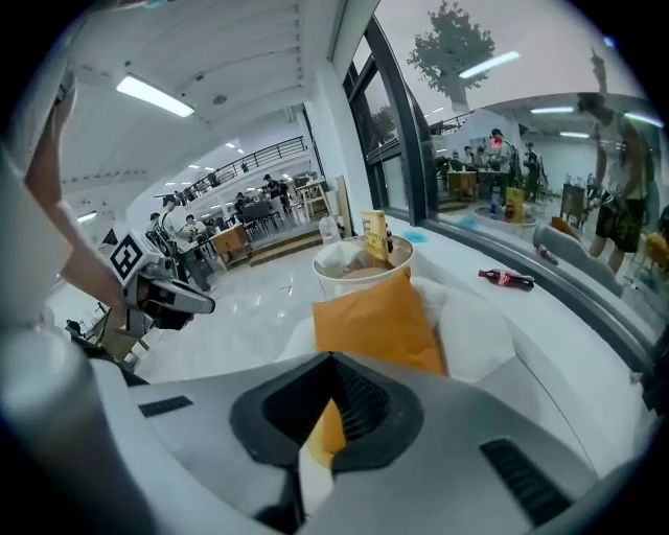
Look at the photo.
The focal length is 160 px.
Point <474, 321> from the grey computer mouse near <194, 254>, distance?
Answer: No grey computer mouse visible
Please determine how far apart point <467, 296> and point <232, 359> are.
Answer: Roughly 1.531 m
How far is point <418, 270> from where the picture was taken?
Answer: Roughly 0.861 m
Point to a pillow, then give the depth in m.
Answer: <382, 320>, 0.401 m
